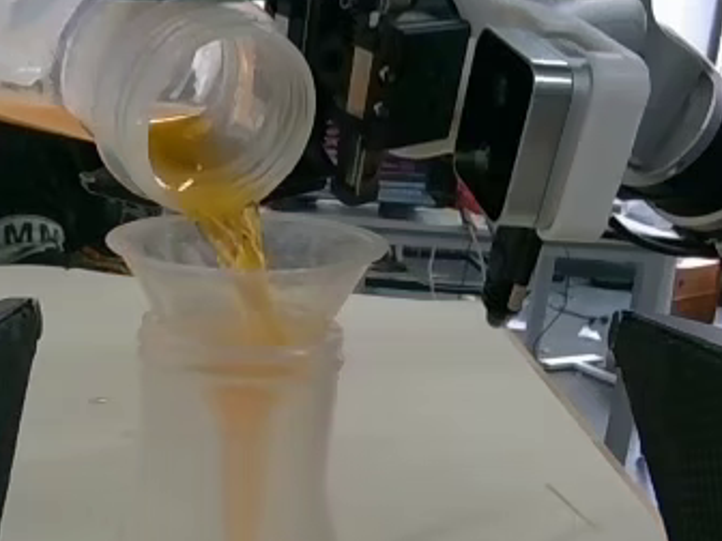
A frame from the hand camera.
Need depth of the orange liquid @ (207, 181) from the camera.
20.4 centimetres
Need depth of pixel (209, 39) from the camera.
19.6 centimetres
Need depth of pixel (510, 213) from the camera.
20.9 centimetres
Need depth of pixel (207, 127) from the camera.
20.4 centimetres
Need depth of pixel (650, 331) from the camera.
10.0 centimetres
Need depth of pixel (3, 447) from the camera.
8.4 centimetres
